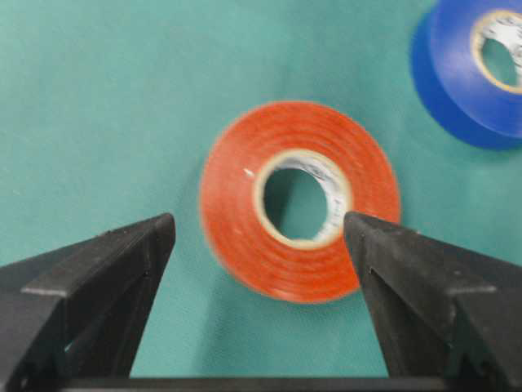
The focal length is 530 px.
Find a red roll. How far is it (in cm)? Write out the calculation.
Position in the image: (308, 136)
Opposite edges: (245, 283), (346, 117)
Span in pixels = sqrt((346 - 245)**2 + (283 - 117)**2) = 194 px
Actual span ~ 7.2 cm
Distance from the camera = focal length * actual span / span in pixels = 530 * 7.2 / 194 = 19.7 cm
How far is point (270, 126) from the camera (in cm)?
19.3
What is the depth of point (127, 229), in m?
0.13
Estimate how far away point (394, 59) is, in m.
0.23
